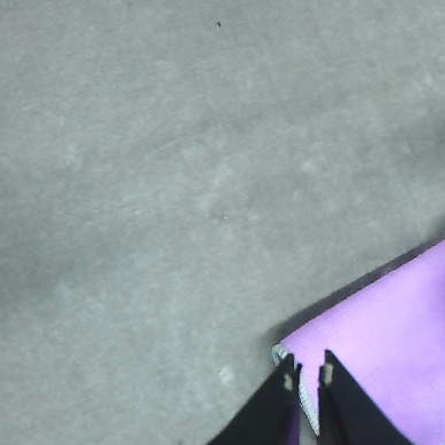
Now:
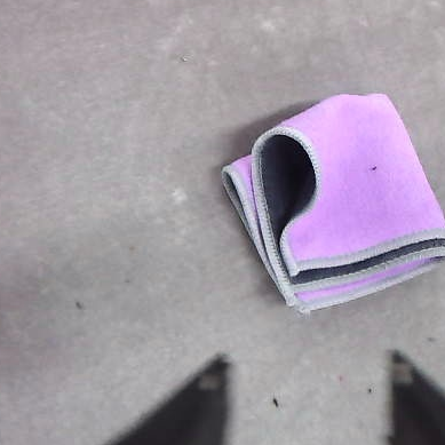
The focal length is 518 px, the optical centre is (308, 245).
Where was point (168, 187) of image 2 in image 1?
[214, 366]
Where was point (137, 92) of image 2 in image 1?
[178, 261]
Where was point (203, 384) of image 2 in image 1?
on the gripper
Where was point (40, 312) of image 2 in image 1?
out of view
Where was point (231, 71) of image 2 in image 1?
[273, 224]
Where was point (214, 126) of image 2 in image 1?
[258, 289]
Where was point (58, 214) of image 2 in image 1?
[104, 415]
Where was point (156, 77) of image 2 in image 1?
[196, 241]
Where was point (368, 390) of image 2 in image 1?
out of view
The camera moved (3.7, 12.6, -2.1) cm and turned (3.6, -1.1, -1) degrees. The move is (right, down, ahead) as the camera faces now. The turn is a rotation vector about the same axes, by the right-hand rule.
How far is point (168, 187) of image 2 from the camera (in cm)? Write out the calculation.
Same point in image 1: (214, 366)
Lens distortion: small
Corrected for the turn = (214, 366) rotated by (-3.6, 1.1, 1) degrees = (220, 399)
Shift in y = 399 − 187 = 212 px
Pixels from centre = 399 − 245 = 154 px
Depth = (focal length × move down − pixels from centre × move ahead) ÷ shift = (518 × 12.6 − 154 × (-2.1)) ÷ 212 = (6526.8 − (-323.4)) ÷ 212 = 6850.2 ÷ 212 = 32.3 cm
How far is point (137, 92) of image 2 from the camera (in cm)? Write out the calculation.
Same point in image 1: (178, 261)
Lens distortion: small
Corrected for the turn = (178, 261) rotated by (-3.6, 1.1, 1) degrees = (188, 291)
Shift in y = 291 − 92 = 199 px
Pixels from centre = 291 − 245 = 46 px
Depth = (focal length × move down − pixels from centre × move ahead) ÷ shift = (518 × 12.6 − 46 × (-2.1)) ÷ 199 = (6526.8 − (-96.6)) ÷ 199 = 6623.4 ÷ 199 = 33.3 cm
